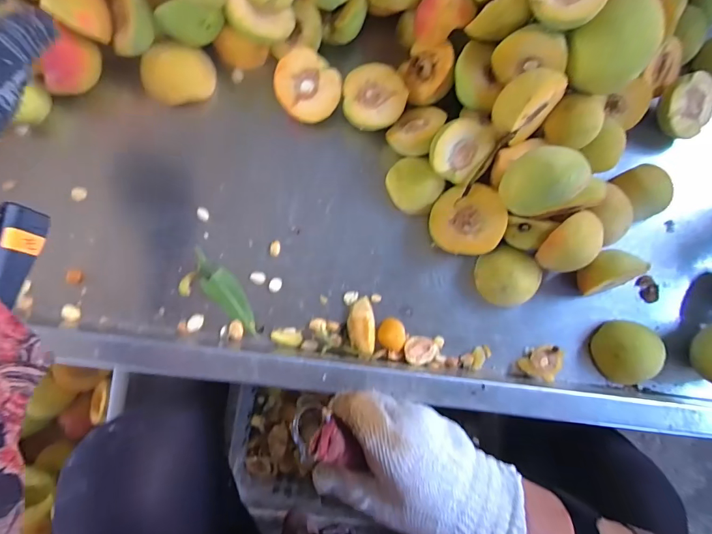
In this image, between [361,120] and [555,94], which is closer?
[555,94]

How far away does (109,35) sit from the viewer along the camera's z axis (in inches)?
15.02

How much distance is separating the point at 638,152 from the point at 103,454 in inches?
24.87

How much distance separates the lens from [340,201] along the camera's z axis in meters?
0.424

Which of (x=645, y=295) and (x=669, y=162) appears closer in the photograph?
(x=645, y=295)

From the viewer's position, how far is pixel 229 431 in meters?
0.491

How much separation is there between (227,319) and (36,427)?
0.327 m

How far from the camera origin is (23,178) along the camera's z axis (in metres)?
0.413

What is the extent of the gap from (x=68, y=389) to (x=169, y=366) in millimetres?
267

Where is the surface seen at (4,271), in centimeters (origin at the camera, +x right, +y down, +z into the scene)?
(-22.4, 0.3, 25.8)

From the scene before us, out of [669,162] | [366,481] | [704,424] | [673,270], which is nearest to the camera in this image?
[366,481]

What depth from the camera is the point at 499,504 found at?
25.6 cm

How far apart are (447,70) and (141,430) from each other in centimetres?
43.4

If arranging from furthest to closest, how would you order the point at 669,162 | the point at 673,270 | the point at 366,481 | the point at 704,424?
the point at 669,162 > the point at 673,270 > the point at 704,424 > the point at 366,481

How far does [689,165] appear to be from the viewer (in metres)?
0.686

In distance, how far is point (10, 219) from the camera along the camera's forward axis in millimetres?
263

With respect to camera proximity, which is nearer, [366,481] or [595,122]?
[366,481]

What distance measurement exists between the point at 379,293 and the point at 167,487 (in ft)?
0.825

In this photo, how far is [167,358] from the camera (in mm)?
339

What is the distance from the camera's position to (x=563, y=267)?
38.5cm

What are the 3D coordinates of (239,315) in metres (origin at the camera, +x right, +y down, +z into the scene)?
(-0.113, 0.047, 0.393)

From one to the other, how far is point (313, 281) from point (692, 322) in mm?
389

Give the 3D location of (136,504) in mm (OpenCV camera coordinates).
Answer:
(-170, 185, 312)
